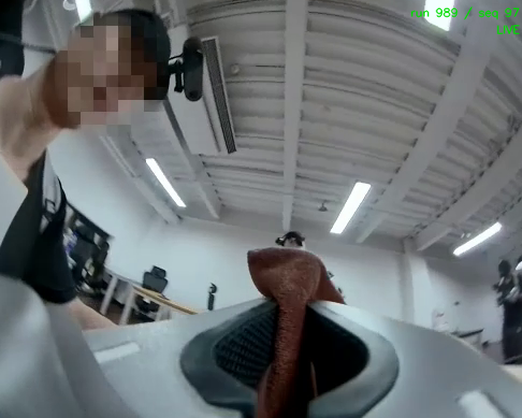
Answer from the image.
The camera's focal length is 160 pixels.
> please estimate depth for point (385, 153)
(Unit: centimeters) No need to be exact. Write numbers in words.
One hundred eighty-one centimetres
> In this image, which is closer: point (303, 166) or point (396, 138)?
Point (396, 138)
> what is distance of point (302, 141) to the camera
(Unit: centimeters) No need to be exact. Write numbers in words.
Two hundred fifteen centimetres
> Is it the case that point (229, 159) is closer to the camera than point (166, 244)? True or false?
True
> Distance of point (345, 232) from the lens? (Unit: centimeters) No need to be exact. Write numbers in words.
Three hundred forty-nine centimetres
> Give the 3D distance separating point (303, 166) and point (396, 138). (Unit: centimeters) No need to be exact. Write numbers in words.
One hundred forty-three centimetres
